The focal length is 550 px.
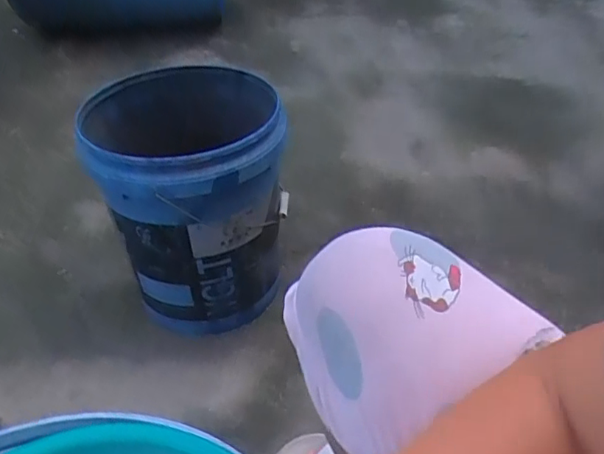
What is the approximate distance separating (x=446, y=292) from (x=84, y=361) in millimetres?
781

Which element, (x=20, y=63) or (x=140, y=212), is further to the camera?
(x=20, y=63)

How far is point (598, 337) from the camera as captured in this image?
305mm

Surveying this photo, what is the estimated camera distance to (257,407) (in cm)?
89.1

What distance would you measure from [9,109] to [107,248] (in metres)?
0.650

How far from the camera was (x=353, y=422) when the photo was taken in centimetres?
39.1

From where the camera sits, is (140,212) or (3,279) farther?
(3,279)

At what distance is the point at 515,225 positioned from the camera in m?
1.378

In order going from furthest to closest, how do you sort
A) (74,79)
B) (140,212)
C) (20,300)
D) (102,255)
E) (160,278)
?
1. (74,79)
2. (102,255)
3. (20,300)
4. (160,278)
5. (140,212)

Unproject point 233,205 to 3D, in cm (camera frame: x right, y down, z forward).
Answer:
(-9.9, -3.2, 80.0)

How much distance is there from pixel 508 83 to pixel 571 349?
1.704m

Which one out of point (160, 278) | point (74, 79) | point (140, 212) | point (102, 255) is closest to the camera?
point (140, 212)

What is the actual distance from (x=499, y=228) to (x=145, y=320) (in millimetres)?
862

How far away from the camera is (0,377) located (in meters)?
0.908

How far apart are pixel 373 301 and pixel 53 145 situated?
48.95 inches

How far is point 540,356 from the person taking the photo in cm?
31.7

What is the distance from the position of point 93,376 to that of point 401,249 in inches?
28.57

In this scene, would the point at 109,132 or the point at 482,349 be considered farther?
the point at 109,132

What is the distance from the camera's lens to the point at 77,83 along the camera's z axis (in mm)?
1700

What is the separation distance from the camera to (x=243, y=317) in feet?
3.133

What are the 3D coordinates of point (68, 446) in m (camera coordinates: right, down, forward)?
(-0.198, 0.186, 0.467)

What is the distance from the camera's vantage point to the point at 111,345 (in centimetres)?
98.2

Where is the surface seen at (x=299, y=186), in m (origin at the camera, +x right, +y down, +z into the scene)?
(-0.006, -0.092, 1.263)
